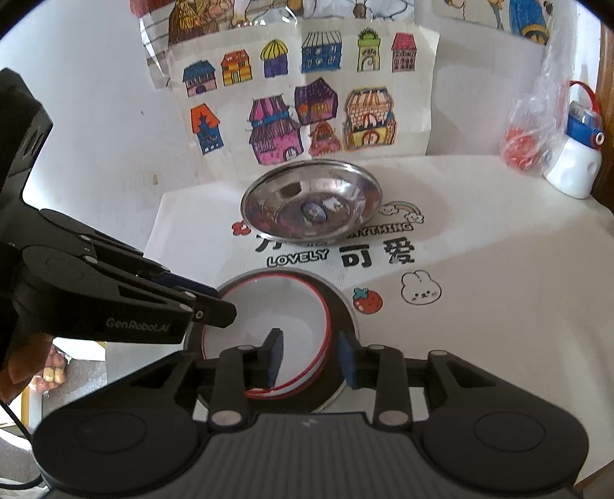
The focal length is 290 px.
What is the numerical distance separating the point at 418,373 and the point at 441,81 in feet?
1.41

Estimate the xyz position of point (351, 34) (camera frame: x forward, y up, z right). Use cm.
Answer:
(27.8, 30.5, 5.4)

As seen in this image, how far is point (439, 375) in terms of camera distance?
73 millimetres

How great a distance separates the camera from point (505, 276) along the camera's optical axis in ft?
0.82

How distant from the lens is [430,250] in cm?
28.7

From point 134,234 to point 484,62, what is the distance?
2.319 feet

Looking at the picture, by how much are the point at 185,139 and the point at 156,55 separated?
0.14 m

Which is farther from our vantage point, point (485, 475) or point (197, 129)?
point (197, 129)

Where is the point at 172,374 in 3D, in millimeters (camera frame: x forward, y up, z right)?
(73, -32, -41)

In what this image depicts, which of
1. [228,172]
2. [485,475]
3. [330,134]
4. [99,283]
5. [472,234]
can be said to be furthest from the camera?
[228,172]

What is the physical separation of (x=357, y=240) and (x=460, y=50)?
33.9 centimetres

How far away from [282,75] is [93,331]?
368 millimetres

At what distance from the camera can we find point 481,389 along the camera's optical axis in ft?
0.20

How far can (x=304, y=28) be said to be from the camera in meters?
0.27

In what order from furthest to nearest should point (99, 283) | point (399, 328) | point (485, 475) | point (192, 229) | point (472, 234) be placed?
point (192, 229), point (472, 234), point (399, 328), point (99, 283), point (485, 475)

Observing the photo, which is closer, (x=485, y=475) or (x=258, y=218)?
(x=485, y=475)

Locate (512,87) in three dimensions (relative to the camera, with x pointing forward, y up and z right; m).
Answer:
(0.316, 0.304, 0.342)

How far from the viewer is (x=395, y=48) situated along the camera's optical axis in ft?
0.96

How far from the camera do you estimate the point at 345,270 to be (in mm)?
283

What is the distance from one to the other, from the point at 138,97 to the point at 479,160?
0.55 meters

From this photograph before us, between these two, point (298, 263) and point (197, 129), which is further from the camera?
point (197, 129)

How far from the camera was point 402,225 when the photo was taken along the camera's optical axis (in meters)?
0.32

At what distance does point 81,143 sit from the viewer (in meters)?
0.33
